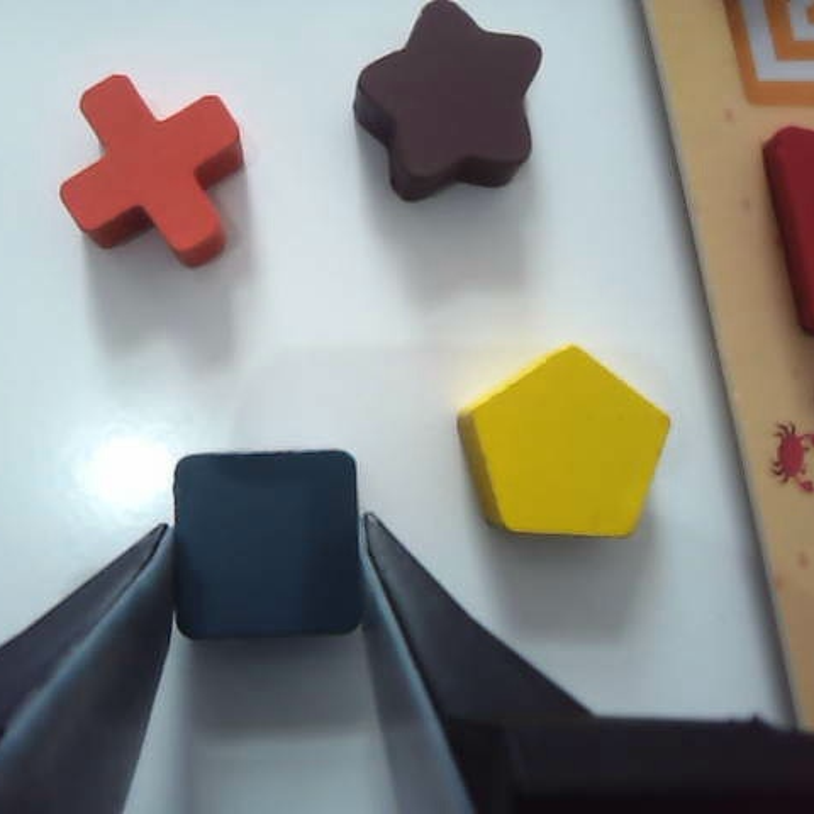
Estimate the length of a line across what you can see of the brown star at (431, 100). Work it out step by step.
True size ≈ 3.0 cm
Edge pixels: (357, 92), (525, 111)
Apparent size = √((525 - 357)² + (111 - 92)²) = 169 px
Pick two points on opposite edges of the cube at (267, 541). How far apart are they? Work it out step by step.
True size ≈ 3.1 cm
Edge pixels: (265, 453), (270, 636)
Apparent size = √((270 - 265)² + (636 - 453)²) = 183 px
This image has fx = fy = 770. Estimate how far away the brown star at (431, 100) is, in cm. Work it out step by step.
Distance from the camera = focal length × true size / apparent size = 770 × 3.0 / 169 = 13.7 cm
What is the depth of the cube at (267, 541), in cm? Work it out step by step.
Distance from the camera = focal length × true size / apparent size = 770 × 3.1 / 183 = 13.0 cm
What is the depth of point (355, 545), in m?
0.133
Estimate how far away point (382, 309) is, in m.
0.149
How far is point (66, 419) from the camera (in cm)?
14.9
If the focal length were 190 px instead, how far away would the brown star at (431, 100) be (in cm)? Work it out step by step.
Distance from the camera = focal length × true size / apparent size = 190 × 3.0 / 169 = 3.4 cm
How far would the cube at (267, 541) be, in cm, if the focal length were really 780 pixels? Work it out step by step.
Distance from the camera = focal length × true size / apparent size = 780 × 3.1 / 183 = 13.2 cm
